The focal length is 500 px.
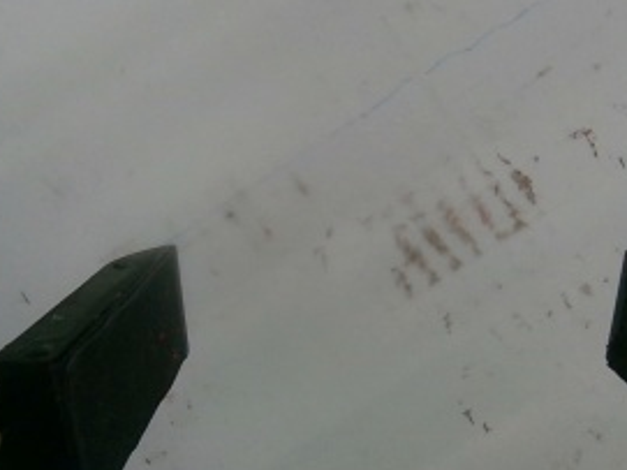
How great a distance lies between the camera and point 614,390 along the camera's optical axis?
212 millimetres

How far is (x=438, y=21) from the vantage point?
0.639 ft

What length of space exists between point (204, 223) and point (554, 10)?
163 millimetres

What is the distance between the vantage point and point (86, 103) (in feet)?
0.641

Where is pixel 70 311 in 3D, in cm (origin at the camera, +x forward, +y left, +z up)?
(7.3, 3.4, -1.1)

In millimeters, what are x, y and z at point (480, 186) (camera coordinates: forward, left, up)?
(202, -68, 20)

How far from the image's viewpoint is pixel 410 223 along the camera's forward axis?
0.668 ft

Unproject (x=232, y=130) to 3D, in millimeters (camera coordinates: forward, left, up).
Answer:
(198, 31, 40)

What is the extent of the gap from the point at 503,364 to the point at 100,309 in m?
0.183

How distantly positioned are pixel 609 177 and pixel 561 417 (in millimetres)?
106

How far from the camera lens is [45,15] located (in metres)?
0.192

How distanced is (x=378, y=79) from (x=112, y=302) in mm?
152

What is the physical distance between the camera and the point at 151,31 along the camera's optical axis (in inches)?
7.59

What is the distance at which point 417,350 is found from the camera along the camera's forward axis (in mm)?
209

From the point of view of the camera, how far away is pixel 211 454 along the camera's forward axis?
8.36 inches

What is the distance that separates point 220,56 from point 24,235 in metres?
0.102

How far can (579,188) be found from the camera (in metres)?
0.203

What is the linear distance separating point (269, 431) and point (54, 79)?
0.162m
